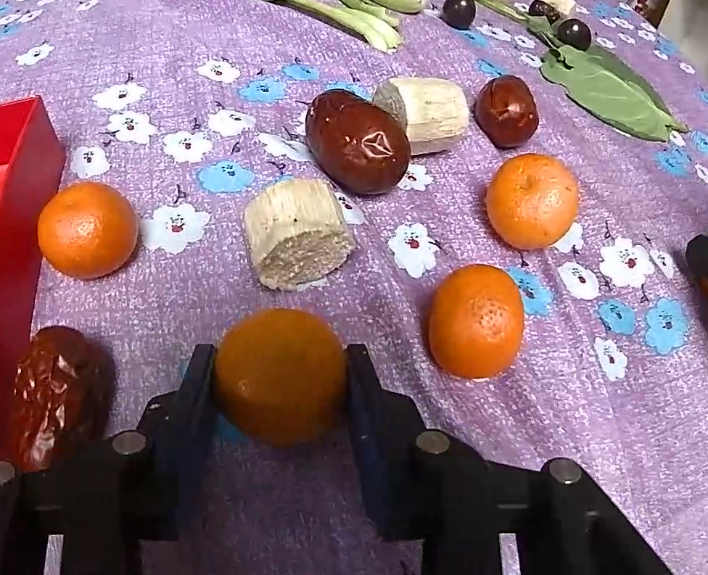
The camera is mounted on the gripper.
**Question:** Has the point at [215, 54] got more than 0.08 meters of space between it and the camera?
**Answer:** yes

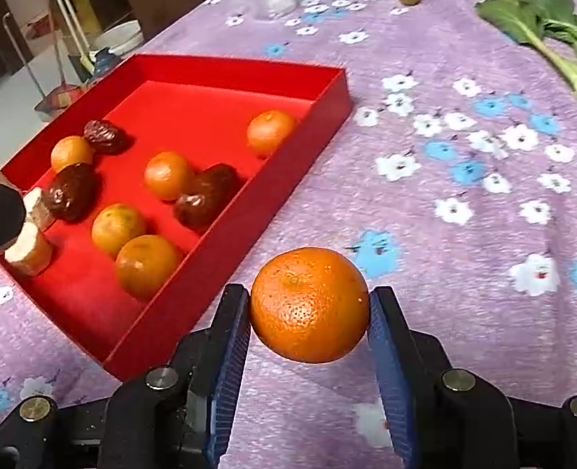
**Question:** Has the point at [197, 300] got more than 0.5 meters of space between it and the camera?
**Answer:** no

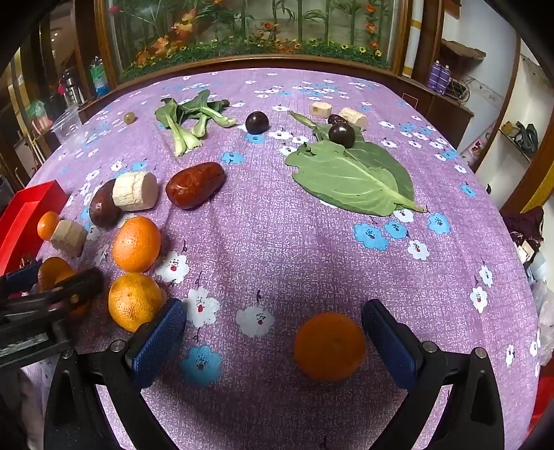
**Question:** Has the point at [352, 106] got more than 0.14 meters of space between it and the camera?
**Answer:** yes

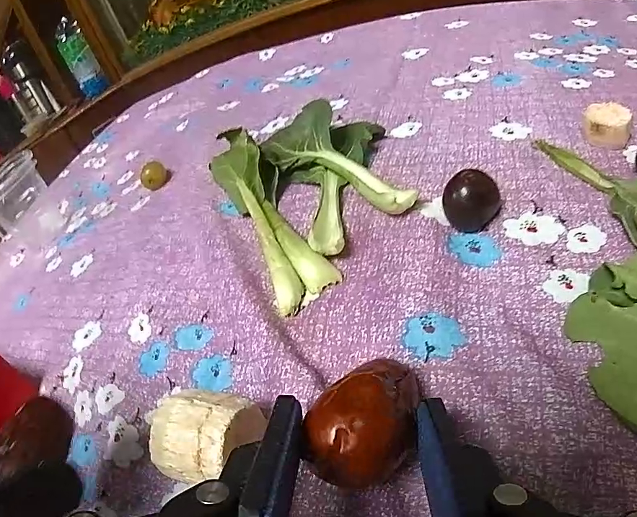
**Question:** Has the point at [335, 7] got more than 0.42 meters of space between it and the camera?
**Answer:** yes

